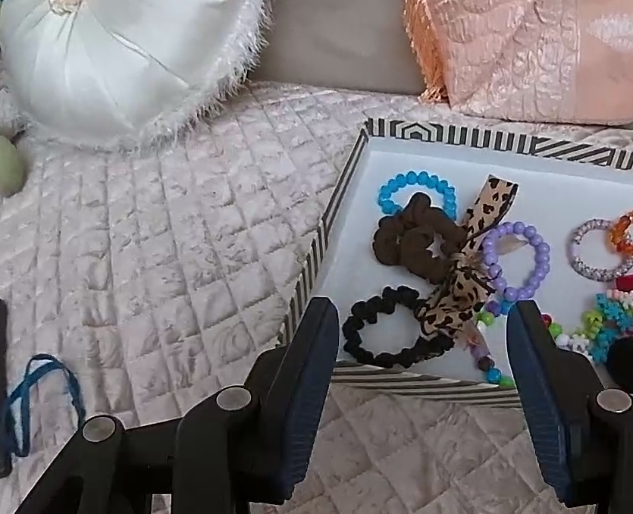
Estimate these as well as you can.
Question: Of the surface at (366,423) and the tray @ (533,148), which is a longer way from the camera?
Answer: tray @ (533,148)

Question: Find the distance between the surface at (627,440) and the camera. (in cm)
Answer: 6.0

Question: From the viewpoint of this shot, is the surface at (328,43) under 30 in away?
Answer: Yes

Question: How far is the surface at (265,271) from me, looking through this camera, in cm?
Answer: 34.7

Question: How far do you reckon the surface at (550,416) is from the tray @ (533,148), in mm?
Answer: 336

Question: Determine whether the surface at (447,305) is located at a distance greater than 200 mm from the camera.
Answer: Yes

